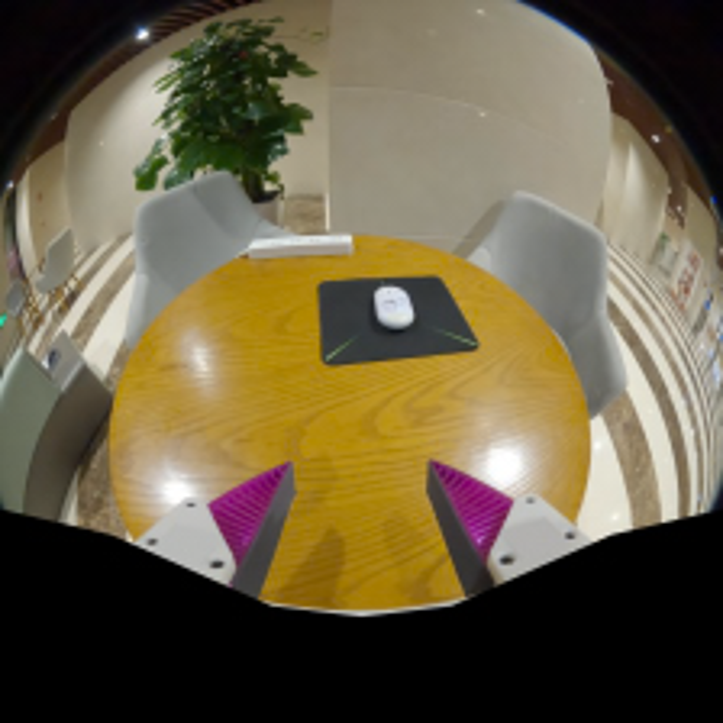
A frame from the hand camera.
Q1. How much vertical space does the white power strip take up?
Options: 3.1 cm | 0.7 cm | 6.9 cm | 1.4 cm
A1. 3.1 cm

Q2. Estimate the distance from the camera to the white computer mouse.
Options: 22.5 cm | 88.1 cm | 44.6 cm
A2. 44.6 cm

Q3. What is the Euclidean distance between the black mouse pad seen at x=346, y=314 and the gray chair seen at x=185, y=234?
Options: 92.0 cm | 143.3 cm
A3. 92.0 cm

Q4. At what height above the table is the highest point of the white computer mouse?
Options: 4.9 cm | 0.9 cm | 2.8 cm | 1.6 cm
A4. 2.8 cm

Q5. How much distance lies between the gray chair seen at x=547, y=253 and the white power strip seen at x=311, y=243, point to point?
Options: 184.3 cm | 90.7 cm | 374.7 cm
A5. 90.7 cm

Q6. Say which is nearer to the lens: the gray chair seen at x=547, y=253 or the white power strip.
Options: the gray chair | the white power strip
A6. the white power strip

